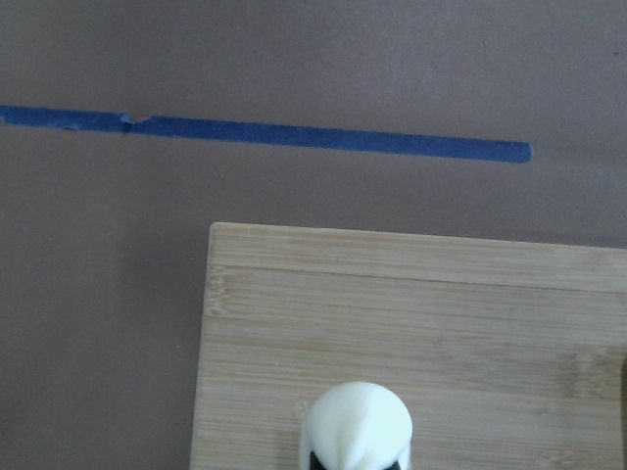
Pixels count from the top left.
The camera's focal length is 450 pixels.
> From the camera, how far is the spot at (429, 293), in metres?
0.199 m
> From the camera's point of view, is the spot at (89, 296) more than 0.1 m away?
Yes
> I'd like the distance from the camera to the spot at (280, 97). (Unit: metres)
0.224 m
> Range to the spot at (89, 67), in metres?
0.227 m
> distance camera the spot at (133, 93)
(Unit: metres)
0.226 m
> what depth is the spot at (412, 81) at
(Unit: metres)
0.222 m
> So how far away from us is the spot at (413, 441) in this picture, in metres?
0.195 m
